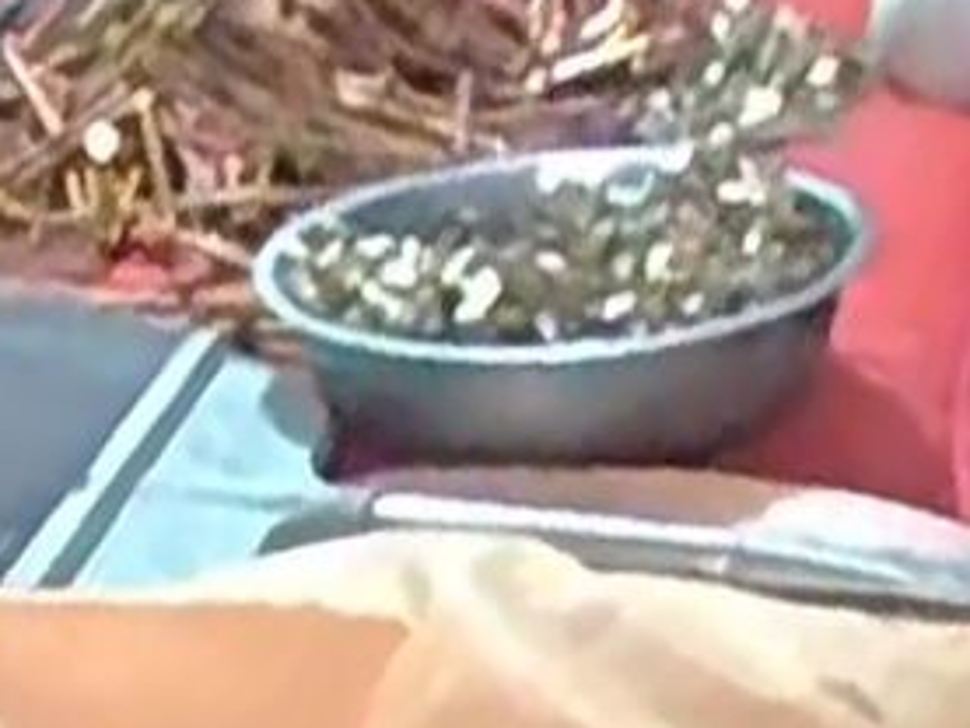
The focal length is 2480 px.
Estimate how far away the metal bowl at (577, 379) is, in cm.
91.6
